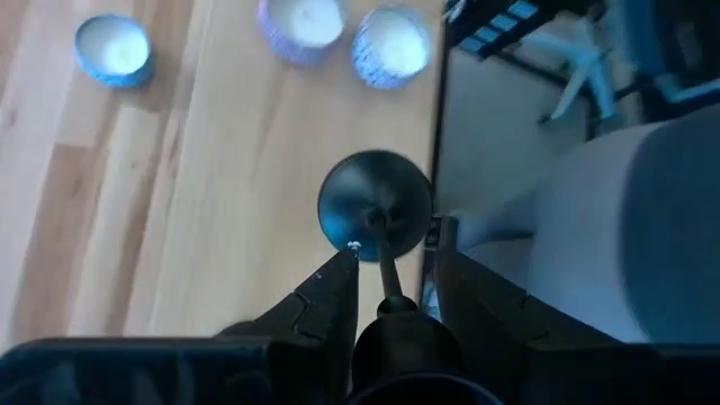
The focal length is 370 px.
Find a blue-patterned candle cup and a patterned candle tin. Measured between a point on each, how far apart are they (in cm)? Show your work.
Blue-patterned candle cup: pixel (114, 48), depth ≈ 34.0 cm
Patterned candle tin: pixel (300, 33), depth ≈ 25.6 cm
Offset in the image plane ≈ 19.3 cm
Depth offset = 34.0 − 25.6 = 8.4 cm
Straight-line distance = √(offset in the image plane² + depth offset²) = √(19.3² + 8.4²) = 21.0 cm
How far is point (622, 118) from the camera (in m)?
2.06
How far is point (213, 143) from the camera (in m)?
0.26
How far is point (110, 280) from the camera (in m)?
0.35
